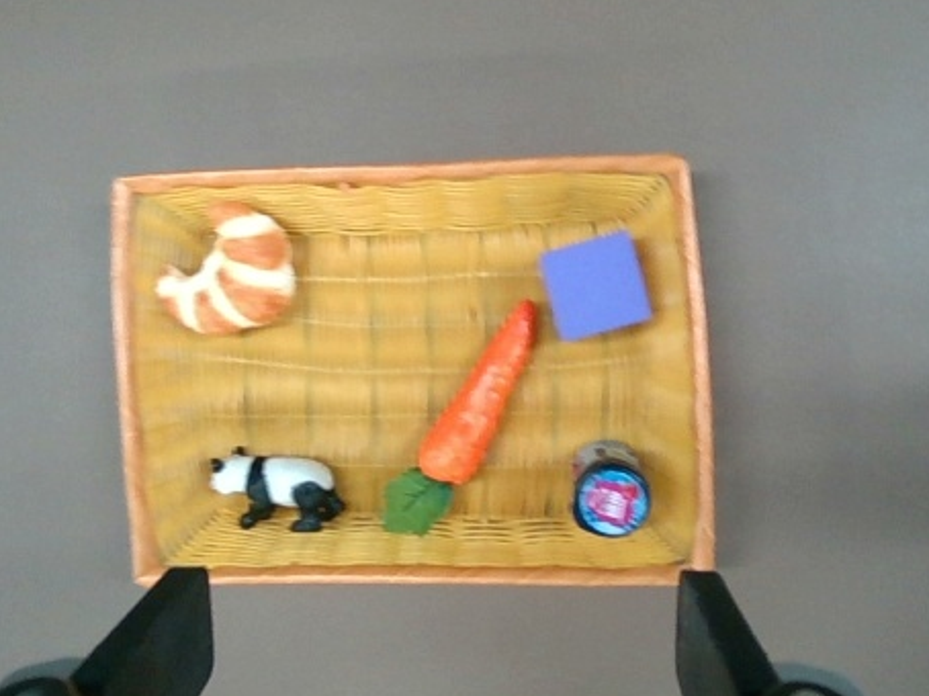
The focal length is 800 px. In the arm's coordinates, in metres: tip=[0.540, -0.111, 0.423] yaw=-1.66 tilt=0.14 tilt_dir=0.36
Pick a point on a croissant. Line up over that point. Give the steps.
Croissant: at (244, 287)
Where the gripper would land: (518, 426)
Error right in the image ≈ -0.186 m
Error up in the image ≈ 0.103 m
Image right, in the arm's axes = (cos(yaw), sin(yaw)) = (cos(-1.66), sin(-1.66)) = (-0.089, -0.996)
Image up, in the arm's axes = (-sin(yaw), cos(yaw)) = (0.996, -0.089)
Move = error right × image right + error up × image up = -0.186 × (-0.089, -0.996) + 0.103 × (0.996, -0.089) = (0.119, 0.176) m
Target = tip + move = (0.540, -0.111) + (0.119, 0.176) = (0.659, 0.065) m
Length of the move = √(0.119² + 0.176²) = 0.212 m
Lined up before moving (within 0.02 m)? 0.212 ≥ 0.02, so no
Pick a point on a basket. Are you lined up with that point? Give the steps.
Basket: at (416, 256)
Where the gripper would land: (518, 426)
Error right in the image ≈ -0.073 m
Error up in the image ≈ 0.127 m
Image right, in the arm's axes = (cos(yaw), sin(yaw)) = (cos(-1.66), sin(-1.66)) = (-0.089, -0.996)
Image up, in the arm's axes = (-sin(yaw), cos(yaw)) = (0.996, -0.089)
Move = error right × image right + error up × image up = -0.073 × (-0.089, -0.996) + 0.127 × (0.996, -0.089) = (0.133, 0.061) m
Target = tip + move = (0.540, -0.111) + (0.133, 0.061) = (0.673, -0.050) m
Length of the move = √(0.133² + 0.061²) = 0.146 m
Lined up (within 0.02 m)? 0.146 ≥ 0.02, so no
